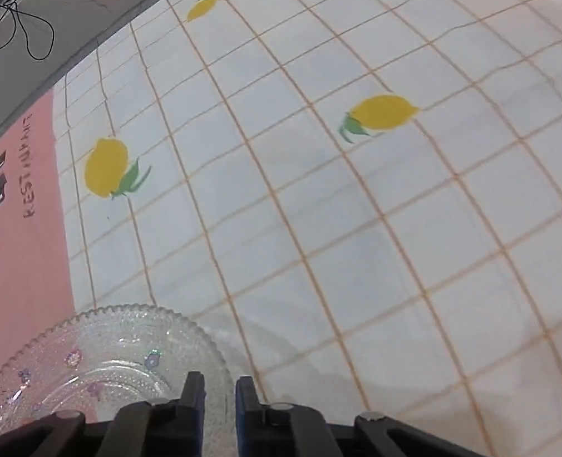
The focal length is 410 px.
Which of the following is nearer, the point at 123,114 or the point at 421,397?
the point at 421,397

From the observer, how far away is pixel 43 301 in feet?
0.990

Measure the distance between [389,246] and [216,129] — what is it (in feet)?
0.508

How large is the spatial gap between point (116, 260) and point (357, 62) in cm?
22.6

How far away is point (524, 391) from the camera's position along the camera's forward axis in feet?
0.551

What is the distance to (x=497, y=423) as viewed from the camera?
16.7 centimetres

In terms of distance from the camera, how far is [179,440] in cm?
8.5

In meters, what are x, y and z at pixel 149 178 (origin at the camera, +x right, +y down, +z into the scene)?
(-0.099, -0.040, 0.306)

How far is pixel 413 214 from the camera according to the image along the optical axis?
224mm

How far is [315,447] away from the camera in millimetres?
73

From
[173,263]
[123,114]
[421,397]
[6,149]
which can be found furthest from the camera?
[6,149]

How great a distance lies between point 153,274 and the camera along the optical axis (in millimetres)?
270

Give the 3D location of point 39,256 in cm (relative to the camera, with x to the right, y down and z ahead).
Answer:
(-21.2, 2.0, 32.4)

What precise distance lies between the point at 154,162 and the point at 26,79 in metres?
1.339

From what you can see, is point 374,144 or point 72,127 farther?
point 72,127

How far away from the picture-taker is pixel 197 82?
32.9cm

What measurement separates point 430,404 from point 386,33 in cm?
24.9
